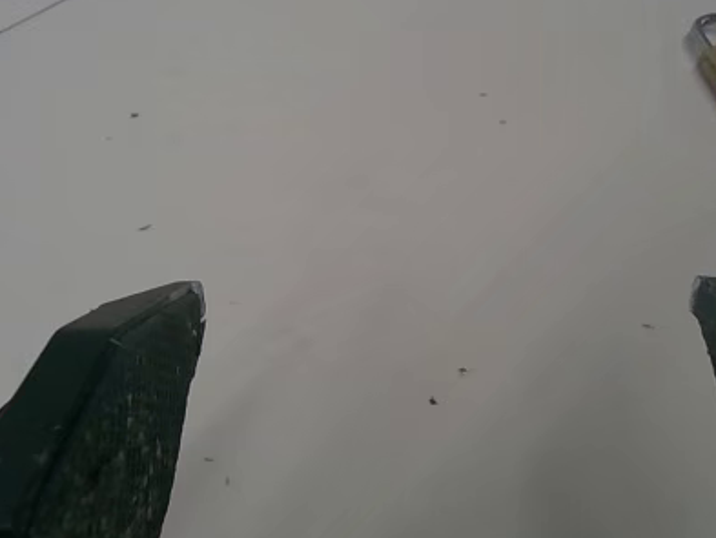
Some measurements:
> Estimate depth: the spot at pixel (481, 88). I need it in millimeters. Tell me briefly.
Relative to the camera, the spot at pixel (481, 88) sits at a depth of 197 millimeters.
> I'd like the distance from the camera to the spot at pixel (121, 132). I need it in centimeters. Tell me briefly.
The distance between the lens and the spot at pixel (121, 132) is 19.9 centimeters.
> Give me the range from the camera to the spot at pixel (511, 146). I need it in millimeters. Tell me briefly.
In camera coordinates, the spot at pixel (511, 146) has a depth of 185 millimeters.
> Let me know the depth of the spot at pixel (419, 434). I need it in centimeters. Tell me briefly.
Looking through the camera, the spot at pixel (419, 434) is about 14.4 centimeters away.
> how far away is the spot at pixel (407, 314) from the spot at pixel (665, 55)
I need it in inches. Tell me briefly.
Going straight from the spot at pixel (665, 55) to the spot at pixel (407, 314) covers 4.6 inches.
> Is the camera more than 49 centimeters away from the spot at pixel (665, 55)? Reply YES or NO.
NO
